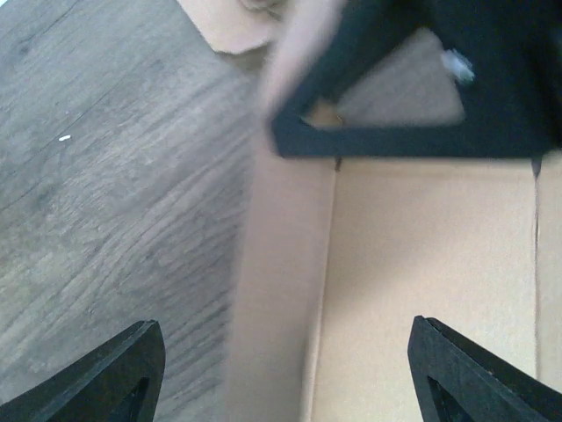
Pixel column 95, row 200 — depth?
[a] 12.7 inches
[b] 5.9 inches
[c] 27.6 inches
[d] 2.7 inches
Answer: a
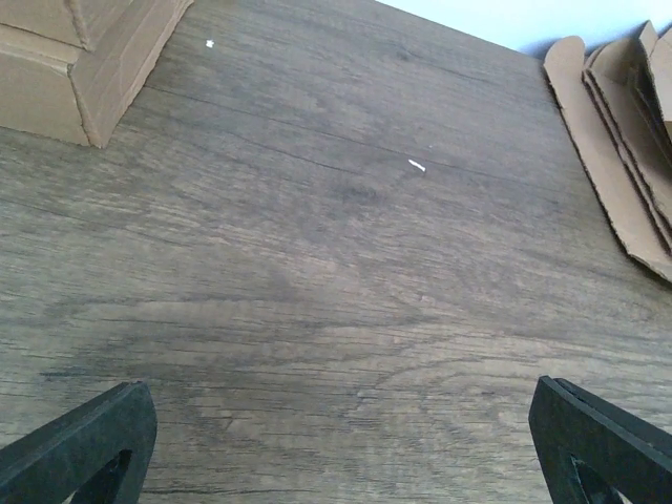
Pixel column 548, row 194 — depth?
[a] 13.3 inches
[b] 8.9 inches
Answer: a
